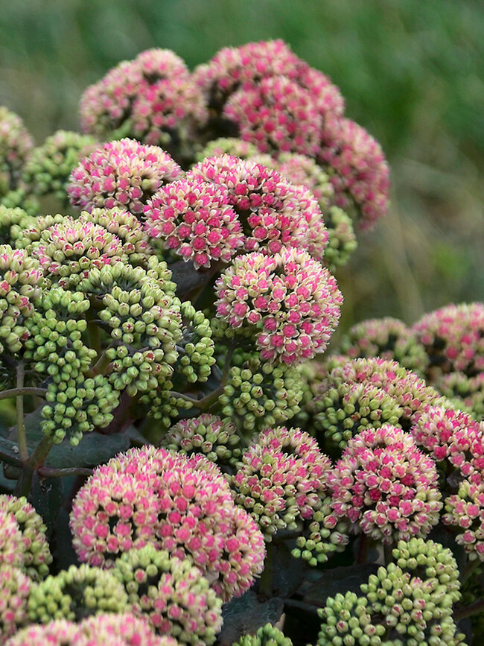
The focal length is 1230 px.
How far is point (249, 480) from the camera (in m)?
0.52
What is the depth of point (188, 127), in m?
0.71
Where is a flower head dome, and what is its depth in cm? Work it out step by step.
Location: (281, 304)
Endpoints: (223, 274), (333, 329)
Span in pixels = √((333 - 223)² + (329 - 274)²) = 123 px
Real span ≈ 5.1 cm
Depth = focal length · real span / span in pixels = 1230 · 5.1 / 123 = 51.0 cm
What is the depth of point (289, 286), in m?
0.51
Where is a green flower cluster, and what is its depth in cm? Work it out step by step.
Location: (260, 393)
Endpoints: (223, 390), (301, 396)
Span in pixels = √((301 - 223)² + (396 - 390)²) = 78 px
Real span ≈ 3.4 cm
Depth = focal length · real span / span in pixels = 1230 · 3.4 / 78 = 53.6 cm
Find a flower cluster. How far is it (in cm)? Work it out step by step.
Location: (167, 517)
Endpoints: (80, 490), (263, 547)
Span in pixels = √((263 - 80)² + (547 - 490)²) = 192 px
Real span ≈ 7.3 cm
Depth = focal length · real span / span in pixels = 1230 · 7.3 / 192 = 46.8 cm
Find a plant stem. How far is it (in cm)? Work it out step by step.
Location: (21, 416)
Endpoints: (19, 363), (24, 463)
Span in pixels = √((24 - 19)² + (463 - 363)²) = 100 px
Real span ≈ 4.2 cm
Depth = focal length · real span / span in pixels = 1230 · 4.2 / 100 = 51.7 cm
